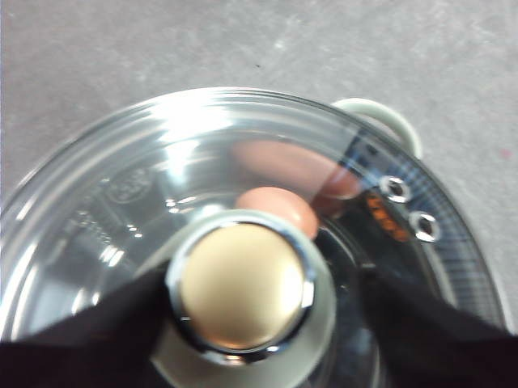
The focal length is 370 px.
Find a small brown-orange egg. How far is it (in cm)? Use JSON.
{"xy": [281, 202], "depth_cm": 23.5}
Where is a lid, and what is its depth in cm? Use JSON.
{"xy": [180, 158], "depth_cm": 22.0}
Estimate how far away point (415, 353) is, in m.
0.094
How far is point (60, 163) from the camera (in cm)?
18.9
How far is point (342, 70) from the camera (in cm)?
41.3
